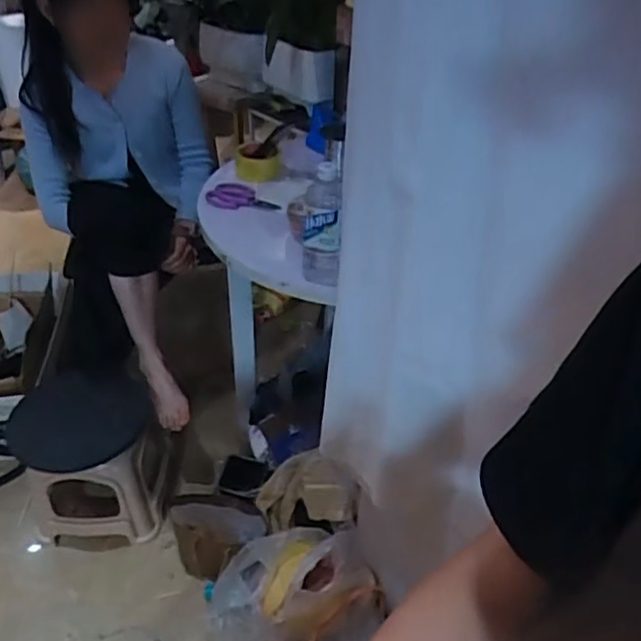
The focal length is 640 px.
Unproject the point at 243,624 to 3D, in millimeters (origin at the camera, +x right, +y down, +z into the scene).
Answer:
(-139, 549, 1146)

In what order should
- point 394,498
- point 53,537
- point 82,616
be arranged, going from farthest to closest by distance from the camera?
point 53,537 → point 82,616 → point 394,498

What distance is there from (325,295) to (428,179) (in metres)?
0.328

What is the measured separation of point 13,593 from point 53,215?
0.866 meters

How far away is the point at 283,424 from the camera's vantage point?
56.44 inches

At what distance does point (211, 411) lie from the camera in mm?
1798

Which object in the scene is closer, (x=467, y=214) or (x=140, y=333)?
(x=467, y=214)

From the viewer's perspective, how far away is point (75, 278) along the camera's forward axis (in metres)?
1.566

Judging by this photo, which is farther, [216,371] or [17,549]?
[216,371]

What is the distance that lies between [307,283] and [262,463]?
53.8 centimetres

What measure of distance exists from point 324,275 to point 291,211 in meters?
0.178

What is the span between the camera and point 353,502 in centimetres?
115.3

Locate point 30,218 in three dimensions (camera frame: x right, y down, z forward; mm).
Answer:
(-1153, -407, 2529)

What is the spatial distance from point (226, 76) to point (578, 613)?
7.739 feet

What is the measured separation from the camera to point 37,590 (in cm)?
145.0

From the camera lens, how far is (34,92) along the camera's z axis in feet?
4.769

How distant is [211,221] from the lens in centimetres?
117.6

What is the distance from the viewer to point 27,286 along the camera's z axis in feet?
6.021

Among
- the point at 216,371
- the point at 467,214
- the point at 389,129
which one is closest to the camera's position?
the point at 389,129

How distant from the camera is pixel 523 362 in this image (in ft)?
2.295

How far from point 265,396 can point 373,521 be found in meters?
0.489

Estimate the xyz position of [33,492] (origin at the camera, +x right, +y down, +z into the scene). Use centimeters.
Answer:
(-68.9, 41.3, 152.5)

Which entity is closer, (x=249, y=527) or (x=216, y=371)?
(x=249, y=527)
